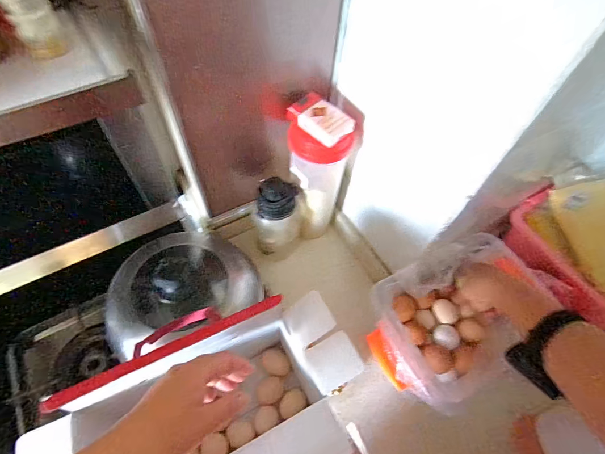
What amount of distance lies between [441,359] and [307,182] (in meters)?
0.364

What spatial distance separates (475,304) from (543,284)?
0.104 metres

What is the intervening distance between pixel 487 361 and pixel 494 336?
42 millimetres

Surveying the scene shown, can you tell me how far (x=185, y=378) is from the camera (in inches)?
12.75

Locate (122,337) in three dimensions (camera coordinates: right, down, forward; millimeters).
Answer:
(-276, 170, 504)

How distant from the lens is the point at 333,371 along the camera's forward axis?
0.397 metres

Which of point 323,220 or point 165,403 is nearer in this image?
point 165,403

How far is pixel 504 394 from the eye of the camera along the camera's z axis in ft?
1.674

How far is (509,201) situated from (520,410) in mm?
377

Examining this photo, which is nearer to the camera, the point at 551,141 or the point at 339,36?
the point at 339,36

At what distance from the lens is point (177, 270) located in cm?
53.8

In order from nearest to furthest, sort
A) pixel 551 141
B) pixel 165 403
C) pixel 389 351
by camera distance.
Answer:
1. pixel 165 403
2. pixel 389 351
3. pixel 551 141

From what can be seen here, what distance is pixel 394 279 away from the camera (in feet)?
1.655

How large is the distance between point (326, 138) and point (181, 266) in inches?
12.36

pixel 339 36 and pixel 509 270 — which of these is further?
pixel 509 270

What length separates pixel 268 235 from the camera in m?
0.609

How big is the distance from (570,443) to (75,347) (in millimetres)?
734

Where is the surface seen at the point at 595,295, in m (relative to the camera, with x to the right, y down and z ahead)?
(0.459, 0.108, 0.514)

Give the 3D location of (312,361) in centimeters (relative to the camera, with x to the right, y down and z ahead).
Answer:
(1.3, 16.7, 40.7)

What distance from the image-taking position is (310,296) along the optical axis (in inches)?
16.61

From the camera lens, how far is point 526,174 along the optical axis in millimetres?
646

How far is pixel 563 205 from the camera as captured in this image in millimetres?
578

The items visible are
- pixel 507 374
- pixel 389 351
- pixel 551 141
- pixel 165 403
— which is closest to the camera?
pixel 165 403
